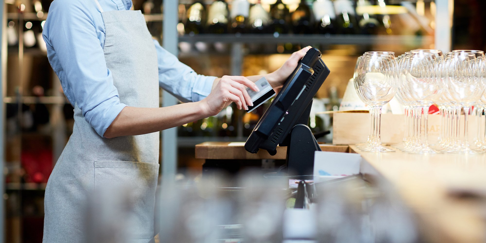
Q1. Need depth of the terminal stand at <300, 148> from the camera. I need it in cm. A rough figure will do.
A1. 120

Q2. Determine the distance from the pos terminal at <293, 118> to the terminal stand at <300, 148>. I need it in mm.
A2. 73

